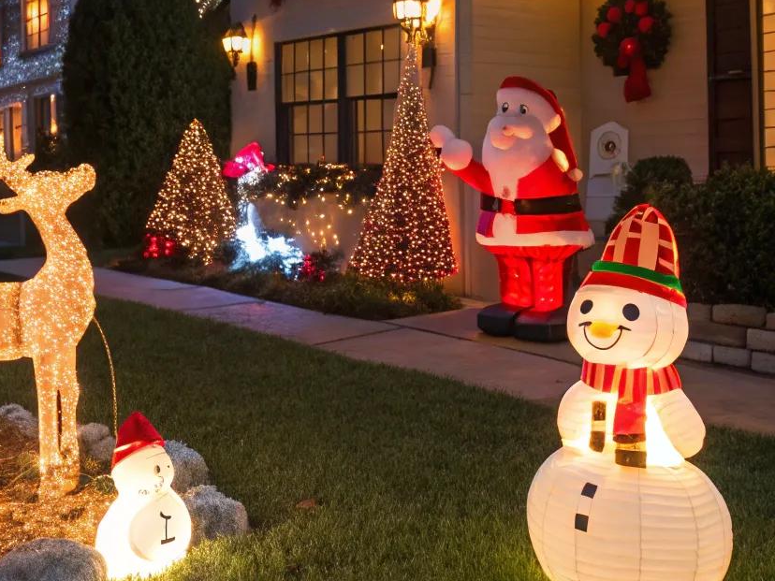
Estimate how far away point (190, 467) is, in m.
4.86
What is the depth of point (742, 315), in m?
7.14
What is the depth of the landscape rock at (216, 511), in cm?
429.7
